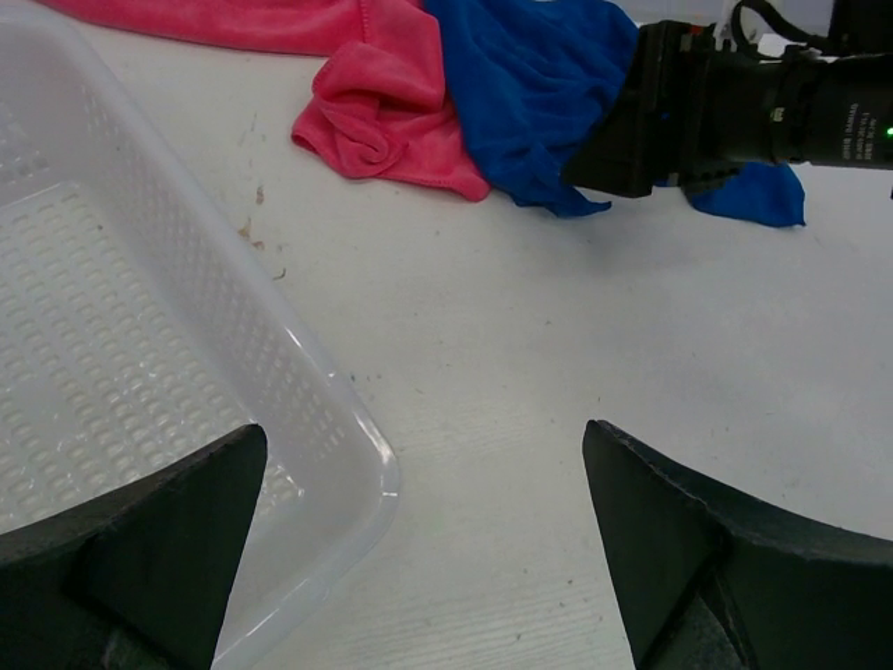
What is the distance between the camera and the white slotted basket near (149,341)? Tell me briefly.
Answer: 13.6 inches, roughly.
Compute the distance from the fingertips to the cloth near (380,117). Tell me briefly.
Answer: Around 13.9 inches, I'd say.
Is the blue towel near (535,69) to the gripper's left or to its right? Tell me briefly.
Answer: Right, that's it.
In gripper-forward terms, how far away is the blue towel near (535,69) from the tips? Tell me briefly.
Answer: 16.8 inches along the approach axis.
